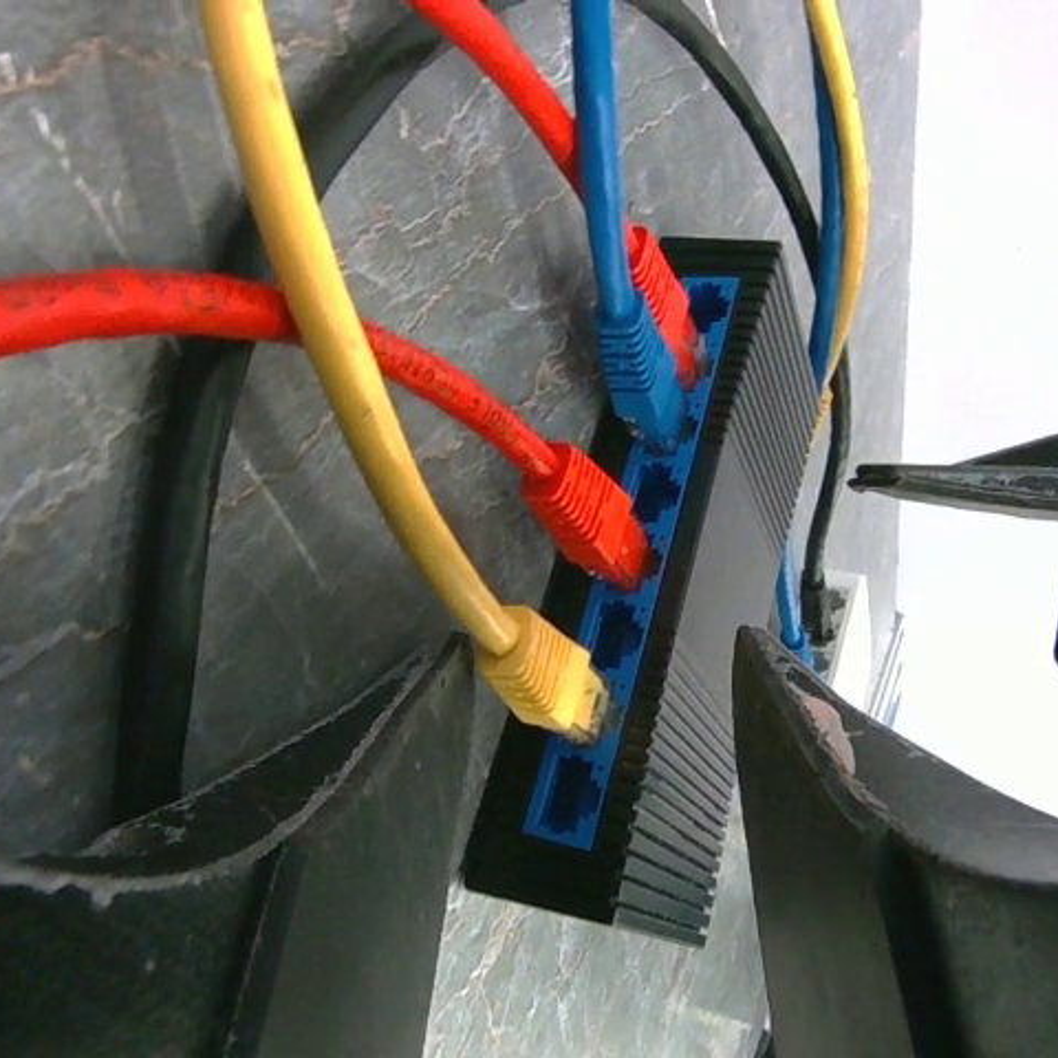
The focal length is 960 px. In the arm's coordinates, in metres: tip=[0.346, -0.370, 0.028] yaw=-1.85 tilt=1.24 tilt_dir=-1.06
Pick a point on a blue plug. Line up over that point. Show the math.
Blue plug: at (633, 364)
Where the gripper would land: (577, 649)
Error right in the image ≈ 0.024 m
Error up in the image ≈ 0.044 m
Image right, in the arm's axes = (cos(yaw), sin(yaw)) = (cos(-1.85), sin(-1.85)) = (-0.276, -0.961)
Image up, in the arm's axes = (-sin(yaw), cos(yaw)) = (0.961, -0.276)
Move = error right × image right + error up × image up = 0.024 × (-0.276, -0.961) + 0.044 × (0.961, -0.276) = (0.036, -0.035) m
New position = tip + move = (0.346, -0.370) + (0.036, -0.035) = (0.382, -0.405) m
Length of the move = √(0.036² + (-0.035)²) = 0.050 m
Already lined up (within 0.02 m)? 0.050 ≥ 0.02, so no
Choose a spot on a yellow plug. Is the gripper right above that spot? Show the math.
Yellow plug: at (545, 668)
Where the gripper would land: (577, 649)
Error right in the image ≈ -0.011 m
Error up in the image ≈ -0.001 m
Image right, in the arm's axes = (cos(yaw), sin(yaw)) = (cos(-1.85), sin(-1.85)) = (-0.276, -0.961)
Image up, in the arm's axes = (-sin(yaw), cos(yaw)) = (0.961, -0.276)
Move = error right × image right + error up × image up = -0.011 × (-0.276, -0.961) + (-0.001) × (0.961, -0.276) = (0.002, 0.011) m
New position = tip + move = (0.346, -0.370) + (0.002, 0.011) = (0.348, -0.359) m
Length of the move = √(0.002² + 0.011²) = 0.011 m
Lined up (within 0.02 m)? 0.011 < 0.02, so yes
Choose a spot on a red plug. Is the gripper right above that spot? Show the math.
Red plug: at (587, 512)
Where the gripper would land: (577, 649)
Error right in the image ≈ 0.008 m
Error up in the image ≈ 0.020 m
Image right, in the arm's axes = (cos(yaw), sin(yaw)) = (cos(-1.85), sin(-1.85)) = (-0.276, -0.961)
Image up, in the arm's axes = (-sin(yaw), cos(yaw)) = (0.961, -0.276)
Move = error right × image right + error up × image up = 0.008 × (-0.276, -0.961) + 0.020 × (0.961, -0.276) = (0.017, -0.013) m
New position = tip + move = (0.346, -0.370) + (0.017, -0.013) = (0.363, -0.383) m
Length of the move = √(0.017² + (-0.013)²) = 0.021 m
Lined up (within 0.02 m)? 0.021 ≥ 0.02, so no
